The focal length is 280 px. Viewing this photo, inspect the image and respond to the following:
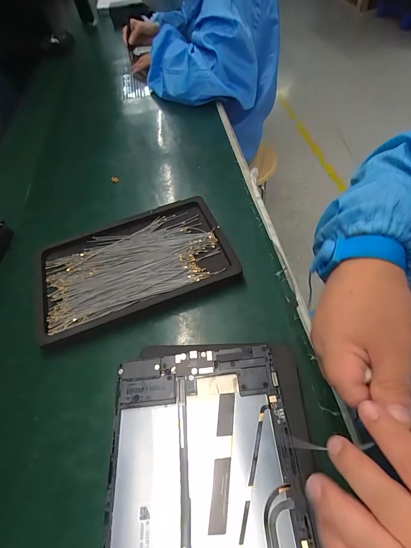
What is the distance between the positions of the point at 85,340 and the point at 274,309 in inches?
8.62

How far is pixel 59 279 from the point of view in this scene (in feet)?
1.21

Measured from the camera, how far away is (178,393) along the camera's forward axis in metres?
0.26

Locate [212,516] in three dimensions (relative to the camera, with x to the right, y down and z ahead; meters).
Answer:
(0.005, 0.179, 0.209)

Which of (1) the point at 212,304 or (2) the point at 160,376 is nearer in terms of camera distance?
(2) the point at 160,376

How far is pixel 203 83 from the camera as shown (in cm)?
58.6

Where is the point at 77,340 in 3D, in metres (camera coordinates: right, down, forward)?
(-0.144, 0.076, 0.320)

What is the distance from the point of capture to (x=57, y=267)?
380 millimetres

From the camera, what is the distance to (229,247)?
371 mm

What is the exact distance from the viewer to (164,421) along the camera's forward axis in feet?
0.81

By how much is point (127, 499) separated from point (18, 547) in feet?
0.34

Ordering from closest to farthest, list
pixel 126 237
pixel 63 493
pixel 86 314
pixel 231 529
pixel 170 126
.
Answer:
pixel 231 529 → pixel 63 493 → pixel 86 314 → pixel 126 237 → pixel 170 126

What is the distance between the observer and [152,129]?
0.61 meters

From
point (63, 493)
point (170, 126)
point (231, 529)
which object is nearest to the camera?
point (231, 529)

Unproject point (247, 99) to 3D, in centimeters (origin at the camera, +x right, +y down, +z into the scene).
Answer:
(10.0, -41.5, 67.2)

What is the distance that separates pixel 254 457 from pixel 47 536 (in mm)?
182

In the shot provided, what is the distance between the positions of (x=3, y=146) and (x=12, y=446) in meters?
1.91

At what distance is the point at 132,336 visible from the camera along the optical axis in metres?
0.33

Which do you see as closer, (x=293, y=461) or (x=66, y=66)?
(x=293, y=461)

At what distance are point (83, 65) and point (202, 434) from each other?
1.40 m

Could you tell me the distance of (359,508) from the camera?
0.15 meters

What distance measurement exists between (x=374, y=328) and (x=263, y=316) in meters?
0.15
